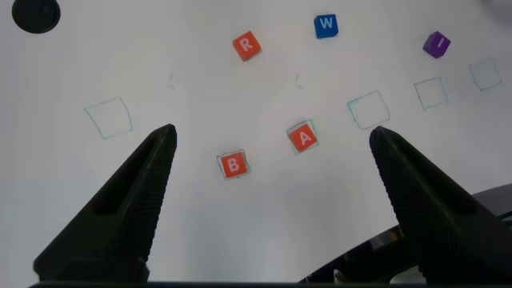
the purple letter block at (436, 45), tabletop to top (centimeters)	1.6
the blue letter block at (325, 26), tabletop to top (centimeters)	1.7
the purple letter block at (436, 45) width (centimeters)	3.4
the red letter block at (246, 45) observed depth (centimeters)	36.3
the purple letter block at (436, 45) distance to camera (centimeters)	40.9
